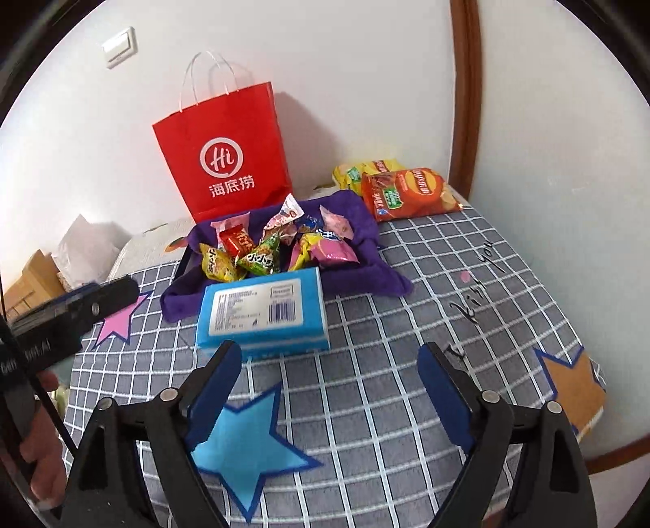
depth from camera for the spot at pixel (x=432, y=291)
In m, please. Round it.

I'd estimate 0.33 meters.

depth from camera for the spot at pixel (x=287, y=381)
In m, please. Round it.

I'd estimate 0.27 meters.

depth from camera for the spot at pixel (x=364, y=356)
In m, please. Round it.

I'd estimate 0.29 meters.

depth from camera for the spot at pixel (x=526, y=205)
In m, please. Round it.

I'd estimate 0.43 meters.

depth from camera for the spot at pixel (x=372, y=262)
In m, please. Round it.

I'd estimate 0.34 meters.

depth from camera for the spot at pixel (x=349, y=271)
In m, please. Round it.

I'd estimate 0.33 meters.

